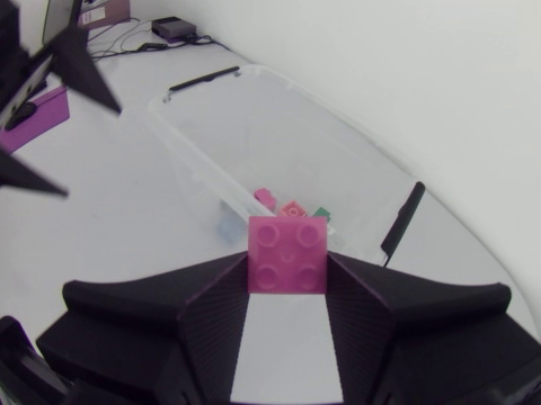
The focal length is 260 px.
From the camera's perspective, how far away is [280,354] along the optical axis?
0.905 feet

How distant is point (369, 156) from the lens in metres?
0.293

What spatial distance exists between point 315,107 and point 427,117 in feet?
0.944

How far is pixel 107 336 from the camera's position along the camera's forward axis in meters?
0.037

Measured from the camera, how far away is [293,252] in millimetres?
99

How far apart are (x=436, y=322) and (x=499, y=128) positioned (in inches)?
19.58

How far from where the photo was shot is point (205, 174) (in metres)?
0.211

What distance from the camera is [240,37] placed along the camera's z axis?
713 mm

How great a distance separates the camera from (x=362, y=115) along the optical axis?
1.794 feet

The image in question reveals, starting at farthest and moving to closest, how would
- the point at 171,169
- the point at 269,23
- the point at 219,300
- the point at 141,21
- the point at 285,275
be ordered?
the point at 141,21 → the point at 269,23 → the point at 171,169 → the point at 285,275 → the point at 219,300

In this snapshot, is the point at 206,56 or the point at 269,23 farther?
the point at 206,56

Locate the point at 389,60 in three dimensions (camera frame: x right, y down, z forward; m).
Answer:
(0.239, -0.291, 0.423)

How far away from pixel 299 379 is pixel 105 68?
0.947 metres

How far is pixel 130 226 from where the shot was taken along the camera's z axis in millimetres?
347

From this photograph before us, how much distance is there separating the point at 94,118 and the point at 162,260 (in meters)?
0.411

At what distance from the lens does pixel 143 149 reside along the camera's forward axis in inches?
17.43

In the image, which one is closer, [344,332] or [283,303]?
[344,332]

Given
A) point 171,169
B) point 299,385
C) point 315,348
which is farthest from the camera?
point 171,169

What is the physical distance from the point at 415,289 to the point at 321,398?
297 mm

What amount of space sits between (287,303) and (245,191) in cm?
19.4

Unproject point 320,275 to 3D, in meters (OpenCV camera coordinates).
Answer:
(0.019, 0.029, 0.097)

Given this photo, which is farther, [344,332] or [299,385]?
[299,385]

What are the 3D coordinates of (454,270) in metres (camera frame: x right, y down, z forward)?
(0.339, 0.133, 0.376)
